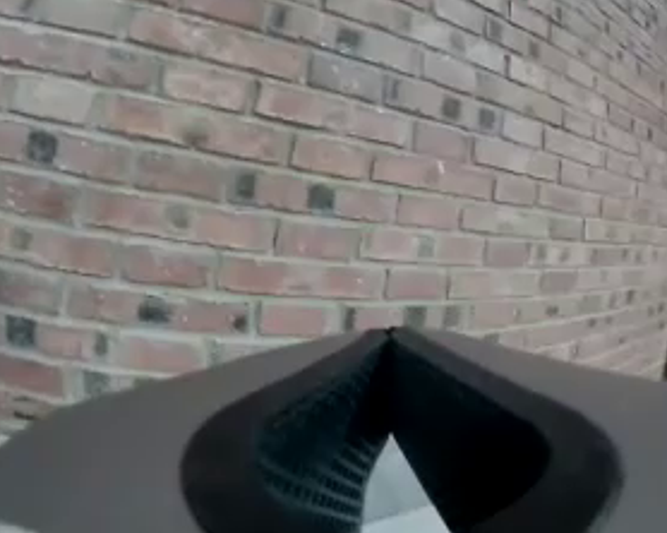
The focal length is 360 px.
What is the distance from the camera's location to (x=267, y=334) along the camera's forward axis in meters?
0.522

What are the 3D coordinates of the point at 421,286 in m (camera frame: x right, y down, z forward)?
(0.140, 0.036, 0.586)

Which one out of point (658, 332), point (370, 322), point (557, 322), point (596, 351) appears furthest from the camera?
point (658, 332)

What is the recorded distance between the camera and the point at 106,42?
0.360m

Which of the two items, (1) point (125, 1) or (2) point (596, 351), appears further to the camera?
(2) point (596, 351)

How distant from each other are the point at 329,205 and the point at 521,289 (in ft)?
1.414

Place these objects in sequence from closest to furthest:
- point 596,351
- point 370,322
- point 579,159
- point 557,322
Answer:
point 370,322
point 579,159
point 557,322
point 596,351

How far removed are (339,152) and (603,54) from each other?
0.752 meters

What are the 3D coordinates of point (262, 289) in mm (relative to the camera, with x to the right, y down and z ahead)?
(-95, 32, 503)

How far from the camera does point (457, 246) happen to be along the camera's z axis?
0.591 m

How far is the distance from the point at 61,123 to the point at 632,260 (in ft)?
4.076

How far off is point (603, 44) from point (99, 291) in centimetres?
113.0

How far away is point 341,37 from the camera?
44.4 centimetres

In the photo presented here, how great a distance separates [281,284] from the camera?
20.09 inches

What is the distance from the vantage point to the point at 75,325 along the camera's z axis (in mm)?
439

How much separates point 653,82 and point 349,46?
1004 mm

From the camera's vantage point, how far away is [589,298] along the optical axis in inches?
30.10

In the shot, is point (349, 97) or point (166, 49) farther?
point (349, 97)

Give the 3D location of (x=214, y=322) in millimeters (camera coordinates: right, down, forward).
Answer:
(-156, 78, 494)

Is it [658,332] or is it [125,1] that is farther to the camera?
[658,332]

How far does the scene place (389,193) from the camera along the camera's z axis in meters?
0.529

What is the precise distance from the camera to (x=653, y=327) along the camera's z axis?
3.113ft

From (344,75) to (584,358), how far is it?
0.874 m
